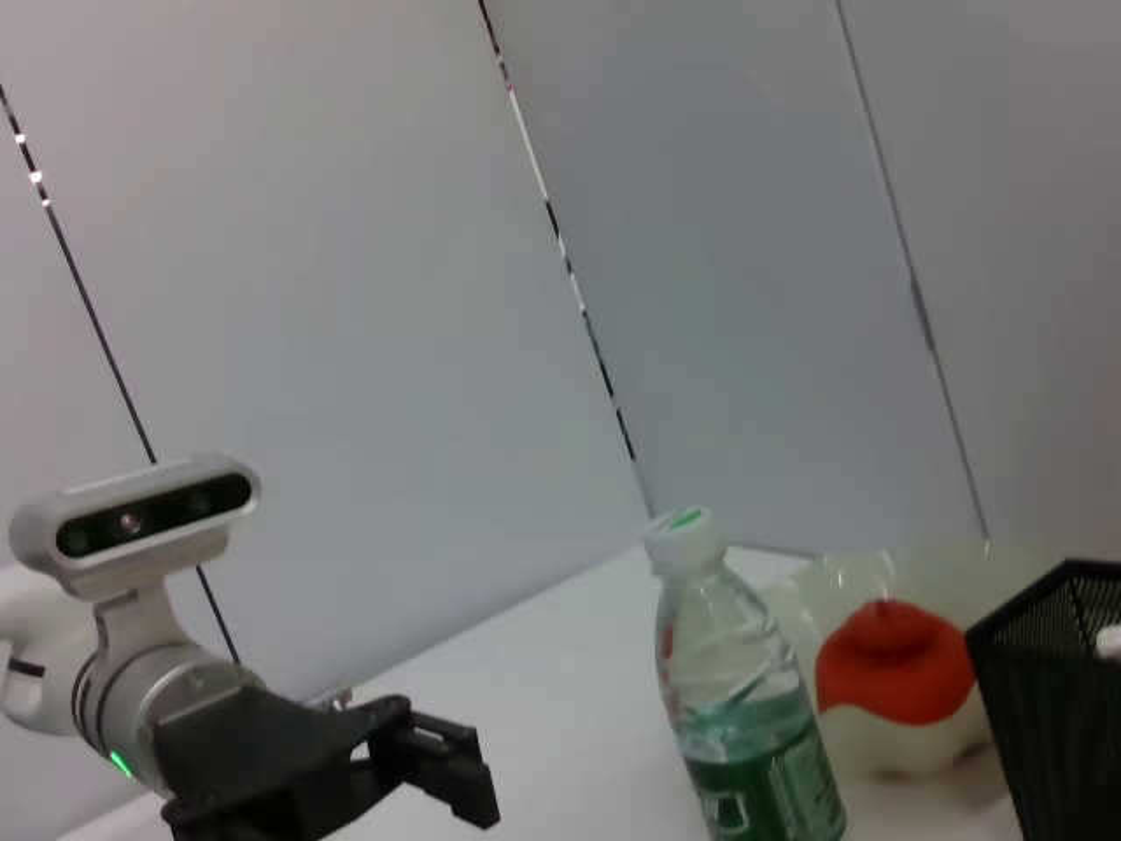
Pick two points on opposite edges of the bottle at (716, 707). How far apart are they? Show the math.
Physical size ≈ 5.8 cm
Edges: (669, 722), (803, 680)
Size in pixels = √((803 - 669)² + (722 - 680)²) = 140 px
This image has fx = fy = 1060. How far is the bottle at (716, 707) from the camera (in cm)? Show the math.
Distance = focal length × physical size / size in pixels = 1060 × 5.8 / 140 = 43.9 cm
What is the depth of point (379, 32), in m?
0.93
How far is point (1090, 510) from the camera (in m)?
0.62
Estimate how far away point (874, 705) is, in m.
0.52
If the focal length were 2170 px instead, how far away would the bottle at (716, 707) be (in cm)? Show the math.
Distance = focal length × physical size / size in pixels = 2170 × 5.8 / 140 = 89.9 cm
